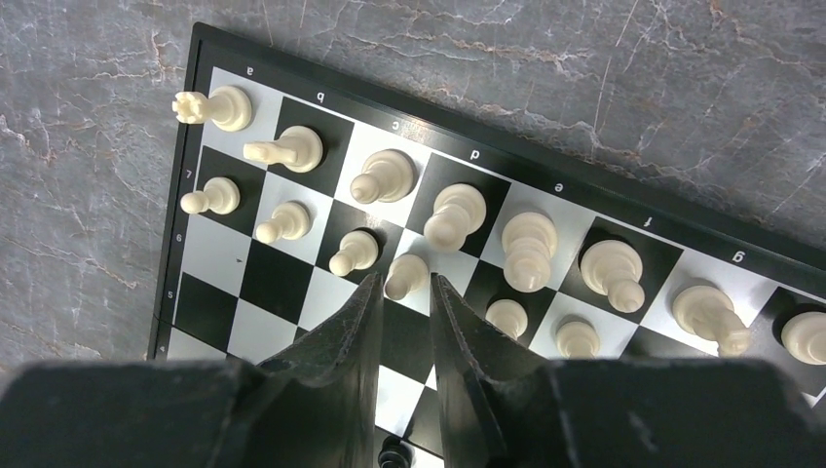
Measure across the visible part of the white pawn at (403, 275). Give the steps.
Real size ≈ 1.6 cm
Opposite edges: (395, 258), (413, 293)
Size in the image = √((413 − 395)² + (293 − 258)²) = 39 px
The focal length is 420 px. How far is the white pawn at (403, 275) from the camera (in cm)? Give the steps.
Distance from the camera = focal length × real size / size in the image = 420 × 1.6 / 39 = 17.2 cm
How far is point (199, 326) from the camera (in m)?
0.207
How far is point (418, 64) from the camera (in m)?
0.166
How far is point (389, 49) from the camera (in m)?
0.167
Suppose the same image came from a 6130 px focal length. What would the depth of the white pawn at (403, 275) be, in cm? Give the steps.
Distance from the camera = focal length × real size / size in the image = 6130 × 1.6 / 39 = 251.5 cm
